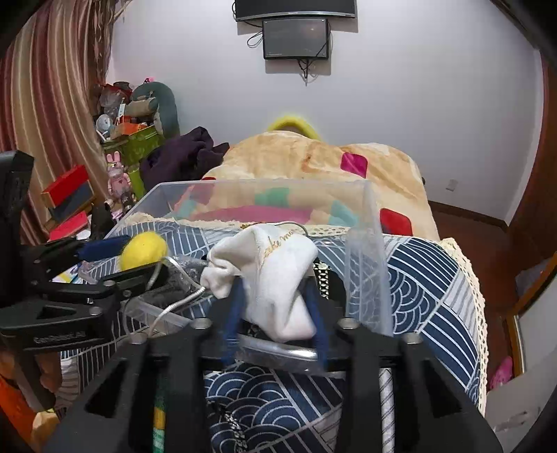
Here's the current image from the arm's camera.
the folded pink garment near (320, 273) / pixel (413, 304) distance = Not visible
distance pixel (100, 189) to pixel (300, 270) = 183.6 cm
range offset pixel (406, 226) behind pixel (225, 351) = 34.9 cm
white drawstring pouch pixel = (278, 275)
